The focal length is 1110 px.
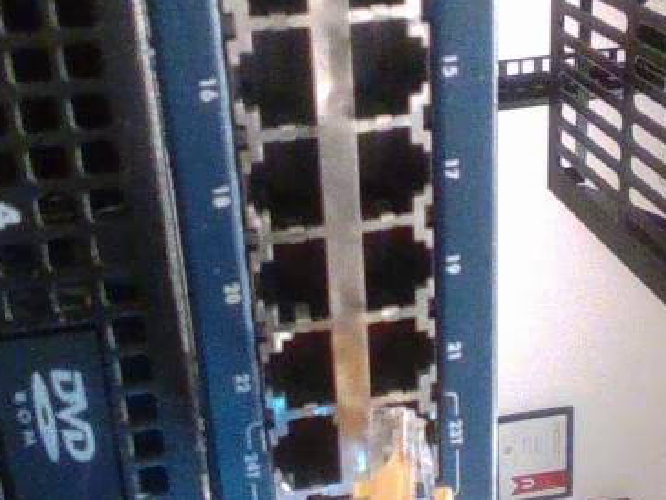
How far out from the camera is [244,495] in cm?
16.6

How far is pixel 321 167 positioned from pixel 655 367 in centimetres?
421.8

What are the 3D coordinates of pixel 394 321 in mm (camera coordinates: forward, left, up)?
(162, -9, -10)

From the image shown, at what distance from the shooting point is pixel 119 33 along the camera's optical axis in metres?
0.128

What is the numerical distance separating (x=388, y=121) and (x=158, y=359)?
43 millimetres

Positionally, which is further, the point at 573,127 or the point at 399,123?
the point at 573,127

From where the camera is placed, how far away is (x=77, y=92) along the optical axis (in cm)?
12.8

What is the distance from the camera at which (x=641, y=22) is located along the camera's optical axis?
1.572 feet

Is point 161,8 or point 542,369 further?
point 542,369

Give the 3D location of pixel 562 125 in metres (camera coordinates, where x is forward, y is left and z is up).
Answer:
(0.609, -0.126, 0.068)

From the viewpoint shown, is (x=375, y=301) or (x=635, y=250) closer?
(x=375, y=301)

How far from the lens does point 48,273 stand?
0.136m

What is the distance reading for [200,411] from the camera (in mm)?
152

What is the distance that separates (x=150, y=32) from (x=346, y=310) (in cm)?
4.7

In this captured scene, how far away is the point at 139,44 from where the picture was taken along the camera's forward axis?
0.424 feet

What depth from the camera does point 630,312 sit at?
405.7 cm

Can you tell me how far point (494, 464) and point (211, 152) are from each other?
6.9 centimetres
